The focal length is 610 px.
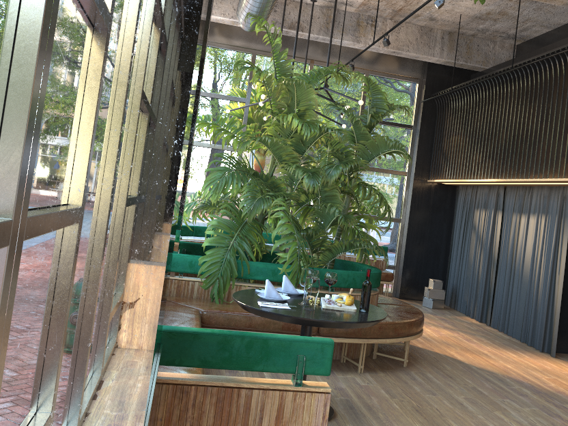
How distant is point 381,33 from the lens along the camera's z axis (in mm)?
9285

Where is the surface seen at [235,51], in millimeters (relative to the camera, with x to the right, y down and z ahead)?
(-800, -2637, 9832)

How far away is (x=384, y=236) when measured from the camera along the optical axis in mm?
10364

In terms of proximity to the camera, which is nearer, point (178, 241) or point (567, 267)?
point (178, 241)

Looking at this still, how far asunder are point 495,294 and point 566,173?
8.70ft

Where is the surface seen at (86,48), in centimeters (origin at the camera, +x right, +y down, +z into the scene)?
(-53, -44, 163)

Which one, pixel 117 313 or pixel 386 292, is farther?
pixel 386 292

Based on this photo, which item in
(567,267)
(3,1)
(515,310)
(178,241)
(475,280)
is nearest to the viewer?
(3,1)

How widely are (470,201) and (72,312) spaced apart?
28.8 feet

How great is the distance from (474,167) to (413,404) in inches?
186

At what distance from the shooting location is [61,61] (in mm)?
1625

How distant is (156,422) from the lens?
271cm

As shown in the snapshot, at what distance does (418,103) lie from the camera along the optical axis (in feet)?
33.7

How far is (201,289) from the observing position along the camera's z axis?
5590 millimetres

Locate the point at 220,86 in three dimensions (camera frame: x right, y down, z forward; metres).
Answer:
(-1.03, -2.06, 9.83)

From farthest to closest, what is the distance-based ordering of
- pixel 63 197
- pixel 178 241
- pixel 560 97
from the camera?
pixel 560 97 → pixel 178 241 → pixel 63 197

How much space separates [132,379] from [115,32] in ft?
3.06

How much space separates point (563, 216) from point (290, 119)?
3.67 m

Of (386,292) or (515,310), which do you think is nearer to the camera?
(515,310)

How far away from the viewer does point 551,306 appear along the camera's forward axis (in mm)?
7207

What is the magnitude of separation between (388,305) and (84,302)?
5.08m

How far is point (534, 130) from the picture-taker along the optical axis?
7.08 meters

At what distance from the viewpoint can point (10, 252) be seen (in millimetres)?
1589
